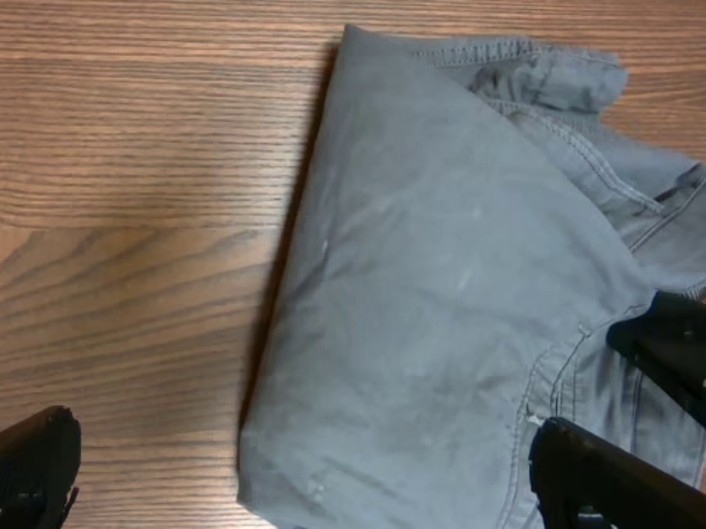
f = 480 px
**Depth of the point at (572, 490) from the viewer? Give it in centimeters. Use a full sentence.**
Judging by eye, the point at (572, 490) is 8.5 cm from the camera.

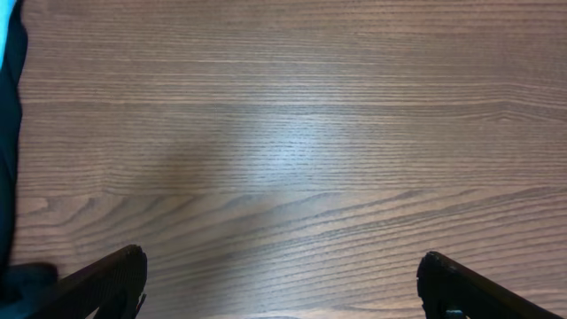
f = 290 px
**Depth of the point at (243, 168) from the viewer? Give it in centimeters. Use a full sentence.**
Judging by eye, the point at (243, 168) is 29.0 cm from the camera.

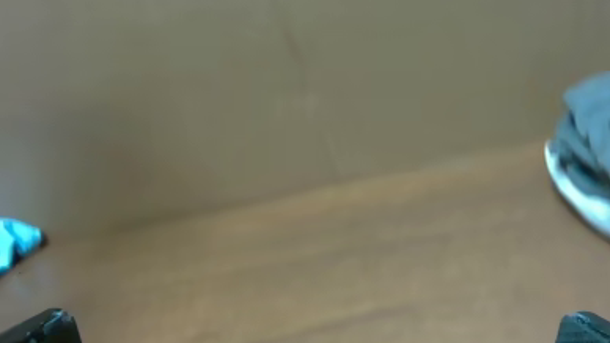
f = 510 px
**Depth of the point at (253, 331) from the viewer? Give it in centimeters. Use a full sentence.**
Judging by eye, the point at (253, 331) is 44.1 cm from the camera.

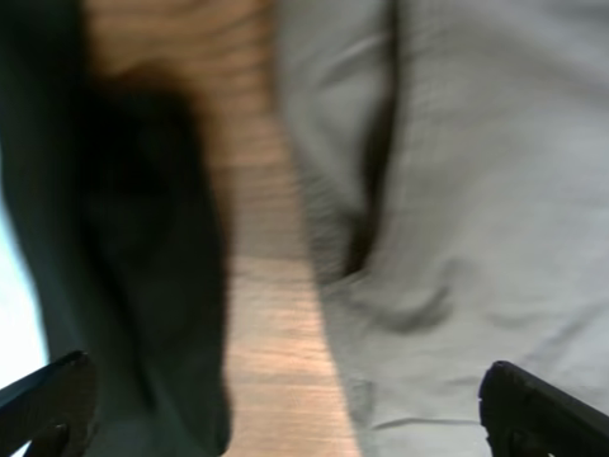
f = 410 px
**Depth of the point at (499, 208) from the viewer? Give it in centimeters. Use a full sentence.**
Judging by eye, the point at (499, 208) is 17.3 cm from the camera.

